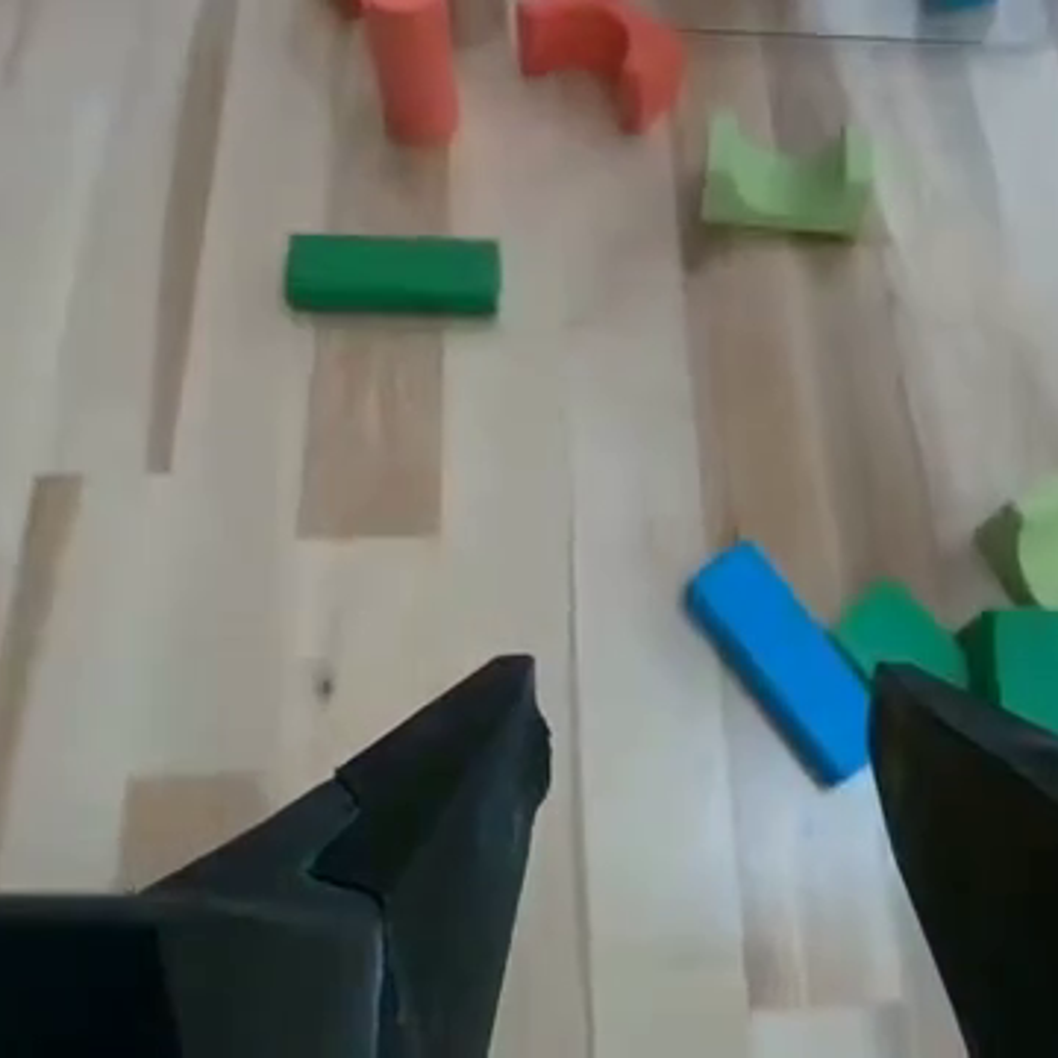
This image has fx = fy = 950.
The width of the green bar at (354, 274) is 2.6 cm.
